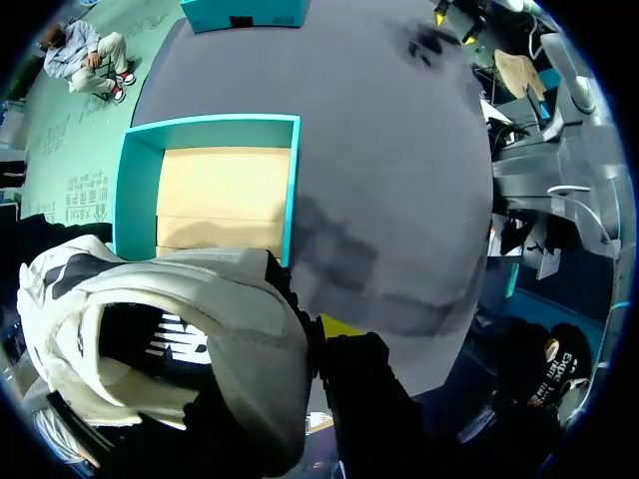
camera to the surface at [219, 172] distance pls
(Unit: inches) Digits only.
14.5

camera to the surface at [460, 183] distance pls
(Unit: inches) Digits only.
17.5

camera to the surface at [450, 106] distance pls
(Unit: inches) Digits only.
16.3

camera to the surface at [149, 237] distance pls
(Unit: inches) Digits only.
13.3

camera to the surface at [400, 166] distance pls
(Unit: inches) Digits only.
16.4

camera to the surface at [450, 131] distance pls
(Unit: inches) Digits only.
16.6

